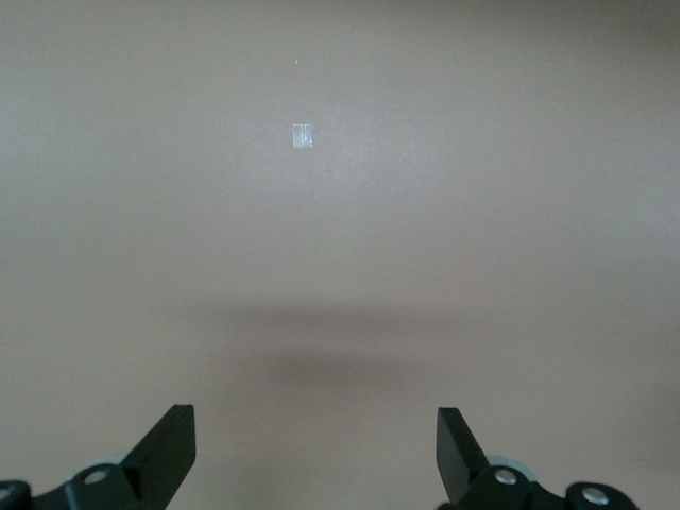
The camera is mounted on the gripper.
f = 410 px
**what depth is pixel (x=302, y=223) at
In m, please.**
0.54 meters or so.

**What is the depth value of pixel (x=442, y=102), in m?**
About 0.52 meters from the camera.

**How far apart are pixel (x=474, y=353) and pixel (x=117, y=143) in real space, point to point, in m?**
Approximately 0.55 meters.

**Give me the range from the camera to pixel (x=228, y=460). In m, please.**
Estimated at 0.59 meters.

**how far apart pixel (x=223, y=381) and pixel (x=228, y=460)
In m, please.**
roughly 0.12 meters

